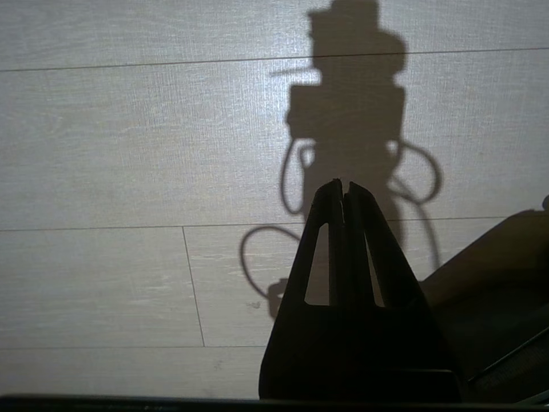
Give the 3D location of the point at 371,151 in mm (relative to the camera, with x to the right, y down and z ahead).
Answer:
(117, -66, 440)

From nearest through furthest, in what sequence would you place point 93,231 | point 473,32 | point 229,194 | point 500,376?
1. point 500,376
2. point 473,32
3. point 229,194
4. point 93,231

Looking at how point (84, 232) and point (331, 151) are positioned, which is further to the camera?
point (84, 232)

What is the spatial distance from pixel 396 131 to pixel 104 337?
51.4 cm

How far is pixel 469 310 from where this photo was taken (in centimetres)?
47.4

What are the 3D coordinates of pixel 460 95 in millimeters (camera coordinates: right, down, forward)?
(212, -125, 406)

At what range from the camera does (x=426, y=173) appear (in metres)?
0.442

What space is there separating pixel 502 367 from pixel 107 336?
1.741ft

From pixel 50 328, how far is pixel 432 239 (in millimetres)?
571

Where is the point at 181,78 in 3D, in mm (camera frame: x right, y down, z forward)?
(-104, -144, 435)

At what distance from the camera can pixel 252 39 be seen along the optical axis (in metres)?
0.411

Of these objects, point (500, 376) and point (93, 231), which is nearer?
point (500, 376)

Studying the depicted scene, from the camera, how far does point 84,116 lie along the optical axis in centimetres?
46.4

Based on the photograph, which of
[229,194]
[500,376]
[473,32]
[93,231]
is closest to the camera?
[500,376]

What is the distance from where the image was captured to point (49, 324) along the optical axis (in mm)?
586

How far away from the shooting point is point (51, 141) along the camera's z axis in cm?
48.0

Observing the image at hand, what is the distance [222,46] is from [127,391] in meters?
0.545

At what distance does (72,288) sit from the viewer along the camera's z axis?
1.829ft

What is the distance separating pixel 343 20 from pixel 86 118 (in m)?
0.319

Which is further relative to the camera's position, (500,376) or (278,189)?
(278,189)

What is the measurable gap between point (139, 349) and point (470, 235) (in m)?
0.509

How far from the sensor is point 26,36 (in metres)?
0.440

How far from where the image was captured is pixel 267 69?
16.56 inches
